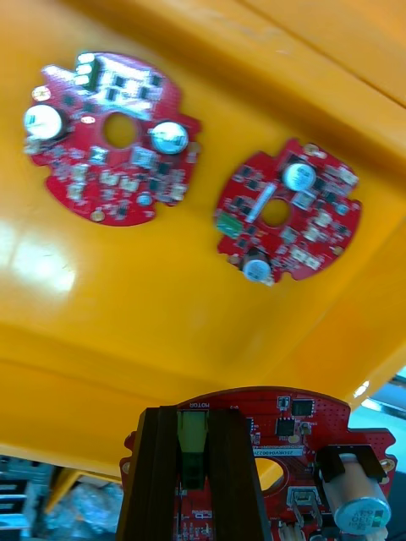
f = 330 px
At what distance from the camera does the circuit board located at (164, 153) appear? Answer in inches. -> Around 7.4 inches.
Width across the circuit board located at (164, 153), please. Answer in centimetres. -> I'd say 8.9 centimetres.
